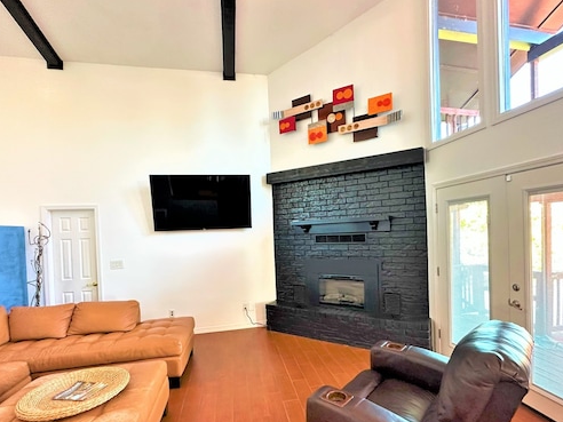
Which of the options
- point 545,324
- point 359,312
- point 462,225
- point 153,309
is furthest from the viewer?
point 153,309

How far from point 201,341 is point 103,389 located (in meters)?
2.38

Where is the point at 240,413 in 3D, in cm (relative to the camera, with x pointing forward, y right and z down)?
(225, -32, 163)

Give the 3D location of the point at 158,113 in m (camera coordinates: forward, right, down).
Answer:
(4.70, -1.84, -1.43)

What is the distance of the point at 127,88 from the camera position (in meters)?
4.66

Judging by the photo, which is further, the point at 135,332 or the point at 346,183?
the point at 346,183

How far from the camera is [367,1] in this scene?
3.76 m

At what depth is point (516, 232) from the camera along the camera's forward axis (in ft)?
7.45

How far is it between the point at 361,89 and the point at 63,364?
4355mm

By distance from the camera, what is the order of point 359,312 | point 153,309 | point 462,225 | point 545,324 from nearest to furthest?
point 545,324
point 462,225
point 359,312
point 153,309

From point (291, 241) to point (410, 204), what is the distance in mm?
1826

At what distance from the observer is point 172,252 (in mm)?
4526

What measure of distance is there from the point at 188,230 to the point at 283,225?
1452mm

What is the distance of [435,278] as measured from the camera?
3.16 meters

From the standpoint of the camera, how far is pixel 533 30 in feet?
7.91

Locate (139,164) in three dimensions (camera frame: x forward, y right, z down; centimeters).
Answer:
(459, -211, -66)

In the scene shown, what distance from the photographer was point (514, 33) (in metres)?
2.52

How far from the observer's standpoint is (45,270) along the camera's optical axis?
4.24m

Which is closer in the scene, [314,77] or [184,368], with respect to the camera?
[184,368]

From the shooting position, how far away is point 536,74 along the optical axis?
7.44 feet

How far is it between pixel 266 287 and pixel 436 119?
3288 mm

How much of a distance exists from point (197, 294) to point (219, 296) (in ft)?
1.08

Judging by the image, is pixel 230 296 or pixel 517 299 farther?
pixel 230 296
